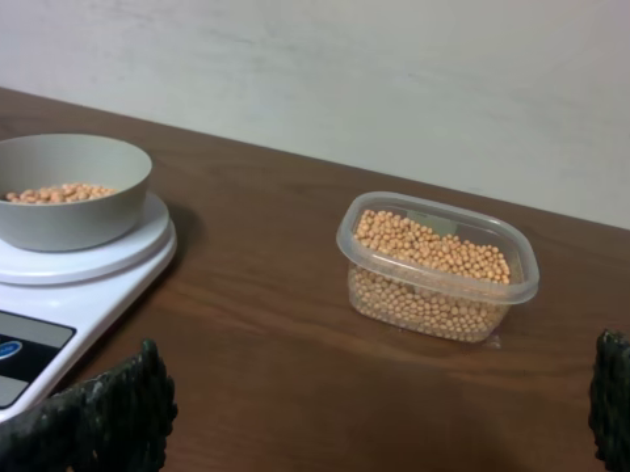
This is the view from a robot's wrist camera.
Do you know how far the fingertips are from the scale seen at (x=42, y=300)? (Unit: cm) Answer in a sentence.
From the end effector fingertips to the scale seen at (x=42, y=300) it is 29 centimeters.
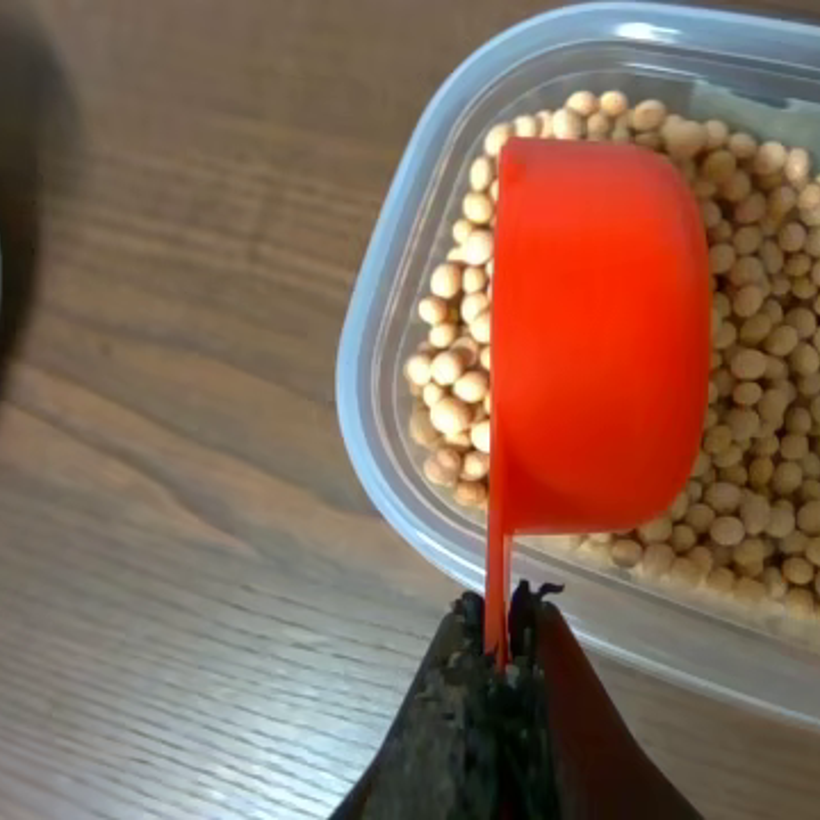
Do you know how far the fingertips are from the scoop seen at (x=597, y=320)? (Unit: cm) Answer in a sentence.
From the end effector fingertips to the scoop seen at (x=597, y=320) it is 5 centimeters.
